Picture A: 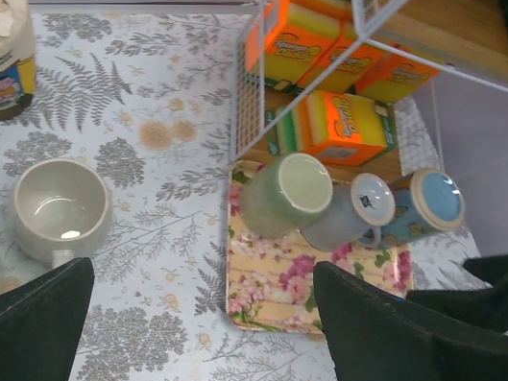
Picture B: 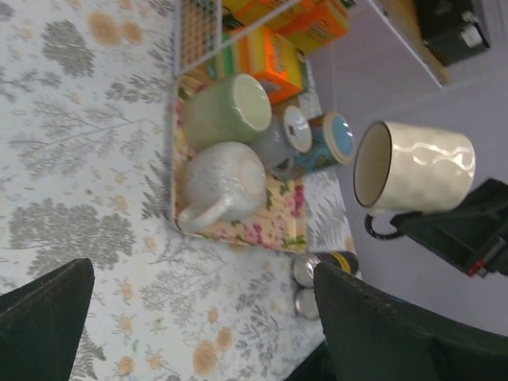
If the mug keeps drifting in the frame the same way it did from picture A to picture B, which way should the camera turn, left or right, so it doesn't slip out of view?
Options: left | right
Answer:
right
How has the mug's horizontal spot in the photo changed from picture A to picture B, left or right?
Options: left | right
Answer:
right
